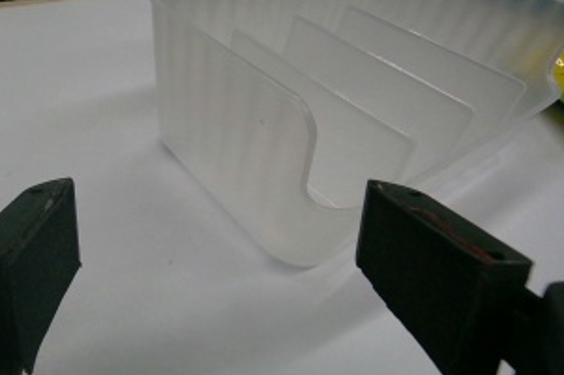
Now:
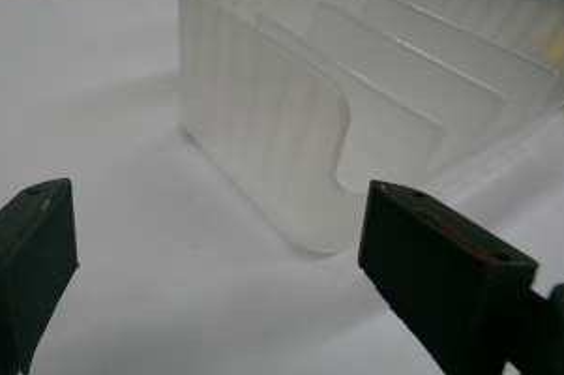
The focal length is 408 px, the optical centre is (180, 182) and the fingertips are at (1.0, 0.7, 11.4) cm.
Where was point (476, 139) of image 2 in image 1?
[449, 150]
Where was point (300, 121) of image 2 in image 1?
[271, 136]
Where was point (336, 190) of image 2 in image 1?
[308, 204]
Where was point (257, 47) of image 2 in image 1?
[227, 64]
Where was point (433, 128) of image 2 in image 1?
[404, 140]
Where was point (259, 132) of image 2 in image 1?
[234, 146]
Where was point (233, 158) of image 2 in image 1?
[210, 172]
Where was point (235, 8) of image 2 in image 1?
[210, 24]
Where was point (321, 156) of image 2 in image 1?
[290, 171]
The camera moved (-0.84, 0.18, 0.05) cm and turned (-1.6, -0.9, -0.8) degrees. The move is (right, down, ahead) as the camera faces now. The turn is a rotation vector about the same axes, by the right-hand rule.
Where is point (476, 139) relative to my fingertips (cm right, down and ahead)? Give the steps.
Same point in image 1: (449, 150)
Lens distortion: small
With the camera's turn undone = (449, 150) rotated by (1.6, 0.9, 0.8) degrees = (459, 142)
Disparity in x = 459 - 476 = -17 px
Pixels from centre = 459 - 180 = 279 px
Depth = (focal length × move right - pixels from centre × move ahead) / disparity = (408 × (-0.84) - 279 × 0.05) / (-17) = (-342.72 - 13.95) / (-17) = -356.67 / (-17) = 21.0 cm
Right of the camera ≈ 15.4 cm
Down from the camera ≈ -2.2 cm
From the fingertips = (right, down, depth) - fingertips = (15.4, -2.2, 21.0) - (1.0, 0.7, 11.4) = (14.4, -2.9, 9.6) cm
Between the fingers? no
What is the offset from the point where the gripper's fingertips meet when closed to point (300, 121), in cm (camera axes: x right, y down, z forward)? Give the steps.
Same point in image 1: (271, 136)
Lens distortion: small
With the camera's turn undone = (271, 136) rotated by (1.6, 0.9, 0.8) degrees = (279, 126)
Disparity in x = 279 - 300 = -21 px
Pixels from centre = 279 - 180 = 99 px
Depth = (focal length × move right - pixels from centre × move ahead) / disparity = (408 × (-0.84) - 99 × 0.05) / (-21) = (-342.72 - 4.95) / (-21) = -347.67 / (-21) = 16.6 cm
Right of the camera = (x - centre x) × depth / focal length = (300 - 180) × 16.6 / 408 = 4.9 cm
Down from the camera = (y - centre y) × depth / focal length = (121 - 182) × 16.6 / 408 = -2.5 cm
From the fingertips = (right, down, depth) - fingertips = (4.9, -2.5, 16.6) - (1.0, 0.7, 11.4) = (3.9, -3.2, 5.2) cm
Between the fingers? no
